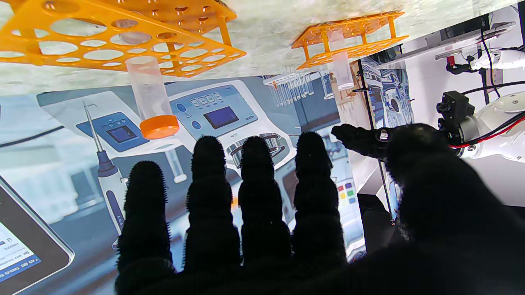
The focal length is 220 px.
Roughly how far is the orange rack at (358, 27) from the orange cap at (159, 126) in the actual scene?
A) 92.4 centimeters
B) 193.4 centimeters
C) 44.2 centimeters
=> C)
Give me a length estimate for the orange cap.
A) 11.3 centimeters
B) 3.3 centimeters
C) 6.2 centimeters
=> B)
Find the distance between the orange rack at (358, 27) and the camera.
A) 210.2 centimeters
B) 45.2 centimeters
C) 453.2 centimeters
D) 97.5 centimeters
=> B)
